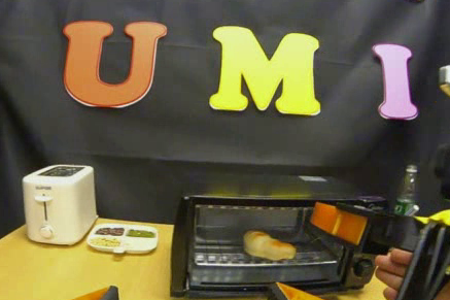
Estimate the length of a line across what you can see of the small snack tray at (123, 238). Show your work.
Physical size ≈ 15.3 cm
Edge pixels: (85, 238), (159, 238)
Apparent size = 159 − 85 = 74 px
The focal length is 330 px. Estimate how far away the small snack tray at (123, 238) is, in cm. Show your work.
Distance = focal length × physical size / apparent size = 330 × 15.3 / 74 = 68.2 cm
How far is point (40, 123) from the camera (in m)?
0.88
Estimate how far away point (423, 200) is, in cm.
89.5
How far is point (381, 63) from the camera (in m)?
0.90
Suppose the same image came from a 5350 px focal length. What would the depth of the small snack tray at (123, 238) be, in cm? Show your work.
Distance = focal length × physical size / apparent size = 5350 × 15.3 / 74 = 1106.1 cm
